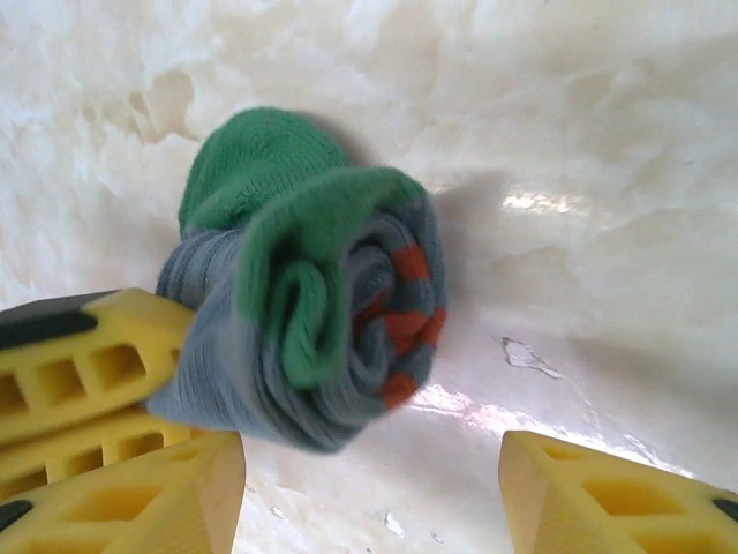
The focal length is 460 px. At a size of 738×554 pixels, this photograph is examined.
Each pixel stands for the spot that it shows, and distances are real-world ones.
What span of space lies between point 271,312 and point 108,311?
0.163 feet

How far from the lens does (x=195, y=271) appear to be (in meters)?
0.13

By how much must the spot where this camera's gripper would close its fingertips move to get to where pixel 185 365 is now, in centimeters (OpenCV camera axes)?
(-4.5, -1.5, 1.6)

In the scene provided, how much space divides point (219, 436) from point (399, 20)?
113mm

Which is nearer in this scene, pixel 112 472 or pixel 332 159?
pixel 112 472

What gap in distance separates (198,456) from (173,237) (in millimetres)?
131

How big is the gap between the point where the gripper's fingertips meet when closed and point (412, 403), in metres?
0.05

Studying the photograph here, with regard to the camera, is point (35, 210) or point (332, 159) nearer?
point (332, 159)

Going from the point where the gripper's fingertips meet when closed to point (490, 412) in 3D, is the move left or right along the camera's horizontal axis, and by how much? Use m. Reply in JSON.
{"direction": "right", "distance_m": 0.034}

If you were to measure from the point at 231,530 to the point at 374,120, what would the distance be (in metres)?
0.11

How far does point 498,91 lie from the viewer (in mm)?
113

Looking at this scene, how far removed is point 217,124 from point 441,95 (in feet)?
0.28

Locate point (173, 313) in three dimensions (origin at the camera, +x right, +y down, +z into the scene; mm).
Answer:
(-54, 9, 126)

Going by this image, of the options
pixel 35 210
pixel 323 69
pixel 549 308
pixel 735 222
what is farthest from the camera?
pixel 35 210

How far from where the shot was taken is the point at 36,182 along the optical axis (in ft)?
0.78

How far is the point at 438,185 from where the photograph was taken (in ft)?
0.41

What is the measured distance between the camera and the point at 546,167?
0.363 ft

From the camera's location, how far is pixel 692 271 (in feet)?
0.33

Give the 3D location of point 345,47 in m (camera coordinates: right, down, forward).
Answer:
(-0.007, -0.069, 0.133)

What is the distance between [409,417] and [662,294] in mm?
79

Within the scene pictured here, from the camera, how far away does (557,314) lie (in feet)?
0.38

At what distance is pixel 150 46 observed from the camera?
175 mm

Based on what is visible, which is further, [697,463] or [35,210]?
[35,210]

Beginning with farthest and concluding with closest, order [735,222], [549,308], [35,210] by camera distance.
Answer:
[35,210] > [549,308] > [735,222]

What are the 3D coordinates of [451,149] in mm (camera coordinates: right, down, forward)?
(22, -36, 122)

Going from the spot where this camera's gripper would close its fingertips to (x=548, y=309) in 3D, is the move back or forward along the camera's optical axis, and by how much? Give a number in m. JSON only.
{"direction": "forward", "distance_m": 0.023}

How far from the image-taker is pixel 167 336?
0.11 metres
